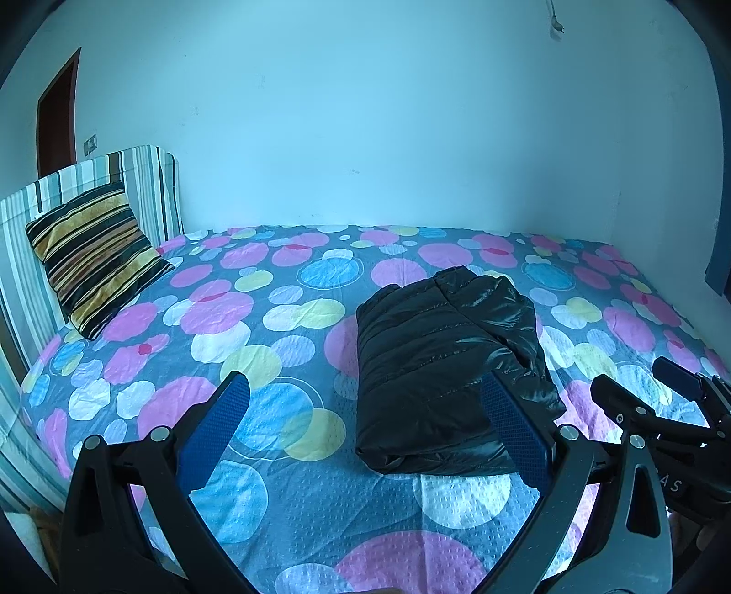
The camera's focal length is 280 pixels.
[request] how far between the bed located at (283, 498) and the shiny black puffer jacket located at (445, 370)
[reply] 0.209 meters.
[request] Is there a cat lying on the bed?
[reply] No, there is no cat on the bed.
[request] Straight-line distance, the surface at (537, 311) to the striped headboard located at (146, 182)?
[reply] 1.294 meters.
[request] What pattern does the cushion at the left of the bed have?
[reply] It has stripes in dark and golden tones.
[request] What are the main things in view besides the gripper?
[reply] A bed with a cover on it, a cushion, a folded black jacket and a headboard are in view.
